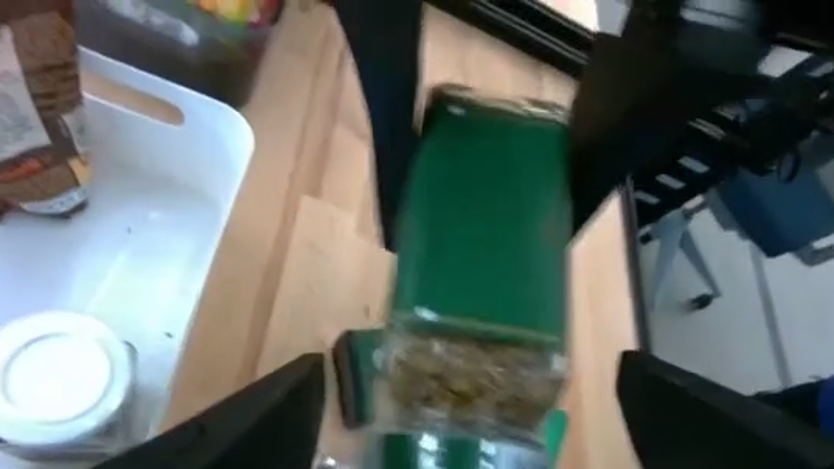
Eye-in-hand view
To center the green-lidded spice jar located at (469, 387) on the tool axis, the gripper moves 0.1 cm to the left and 0.2 cm down.
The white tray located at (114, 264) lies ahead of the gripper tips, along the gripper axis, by 17.7 cm.
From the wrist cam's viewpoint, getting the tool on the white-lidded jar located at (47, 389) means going down.
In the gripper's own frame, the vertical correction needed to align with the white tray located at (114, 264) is 3.2 cm down.
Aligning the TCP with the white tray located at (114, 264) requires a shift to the left.
